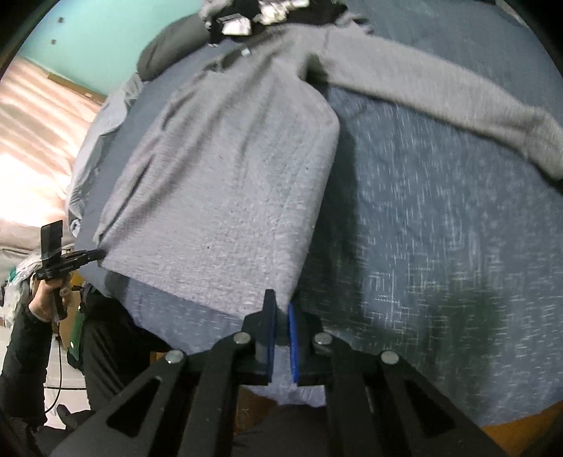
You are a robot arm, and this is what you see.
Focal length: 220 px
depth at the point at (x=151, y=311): 310 millimetres
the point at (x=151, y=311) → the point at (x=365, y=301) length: 332 millimetres
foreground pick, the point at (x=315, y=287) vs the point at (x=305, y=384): the point at (x=305, y=384)
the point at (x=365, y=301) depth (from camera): 173 millimetres
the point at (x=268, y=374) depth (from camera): 66 millimetres
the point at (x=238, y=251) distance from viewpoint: 232 millimetres
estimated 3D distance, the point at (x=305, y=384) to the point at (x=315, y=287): 134 millimetres
